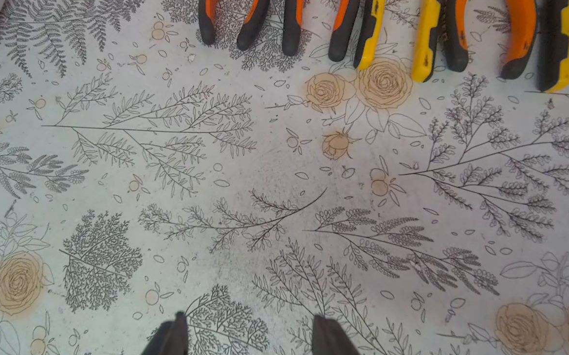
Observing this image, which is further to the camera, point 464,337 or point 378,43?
point 378,43

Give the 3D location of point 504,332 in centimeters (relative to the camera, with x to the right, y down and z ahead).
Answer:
(12.4, 8.1, 21.0)

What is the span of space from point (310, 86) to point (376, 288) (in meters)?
0.134

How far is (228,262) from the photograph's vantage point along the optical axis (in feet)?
0.712

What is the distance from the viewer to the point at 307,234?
0.221 meters

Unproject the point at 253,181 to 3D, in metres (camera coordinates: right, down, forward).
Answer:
(-0.023, 0.002, 0.229)

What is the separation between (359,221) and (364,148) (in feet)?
0.154

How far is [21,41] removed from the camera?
9.97 inches

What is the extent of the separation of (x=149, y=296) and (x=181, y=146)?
0.098 m

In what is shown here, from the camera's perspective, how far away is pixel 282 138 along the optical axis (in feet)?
0.771

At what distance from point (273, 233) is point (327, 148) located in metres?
0.066

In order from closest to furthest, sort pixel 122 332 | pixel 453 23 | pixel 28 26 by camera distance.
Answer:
pixel 122 332 < pixel 453 23 < pixel 28 26

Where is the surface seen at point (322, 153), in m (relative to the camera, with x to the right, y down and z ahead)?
(0.025, -0.016, 0.233)

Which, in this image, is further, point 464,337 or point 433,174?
point 433,174

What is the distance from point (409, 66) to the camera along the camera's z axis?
246mm

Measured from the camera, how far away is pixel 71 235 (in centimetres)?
22.0

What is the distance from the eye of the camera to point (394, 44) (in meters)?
0.250

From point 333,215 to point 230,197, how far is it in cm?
7.0

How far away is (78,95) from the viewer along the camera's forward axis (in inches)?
9.55

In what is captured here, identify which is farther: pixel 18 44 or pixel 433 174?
pixel 18 44

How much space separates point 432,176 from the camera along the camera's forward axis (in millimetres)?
229

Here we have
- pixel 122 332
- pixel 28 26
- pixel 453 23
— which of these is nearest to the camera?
pixel 122 332

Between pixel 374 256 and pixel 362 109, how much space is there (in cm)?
9.3
